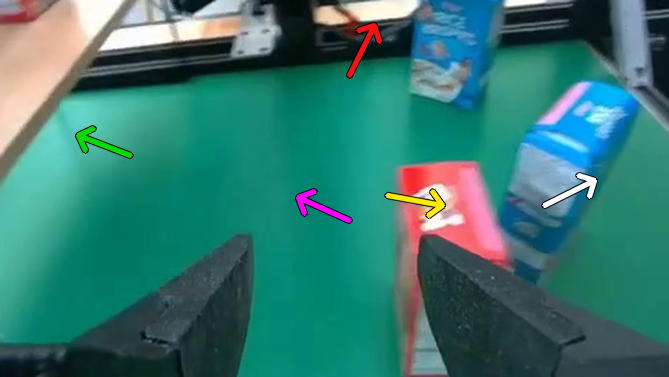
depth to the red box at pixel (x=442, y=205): 0.23 meters.
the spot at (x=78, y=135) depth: 0.50 meters.
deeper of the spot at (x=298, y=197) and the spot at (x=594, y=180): The spot at (x=298, y=197).
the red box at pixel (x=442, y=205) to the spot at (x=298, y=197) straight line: 0.20 meters.
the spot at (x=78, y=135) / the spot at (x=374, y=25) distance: 0.40 meters.
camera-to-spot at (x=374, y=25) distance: 0.60 meters.
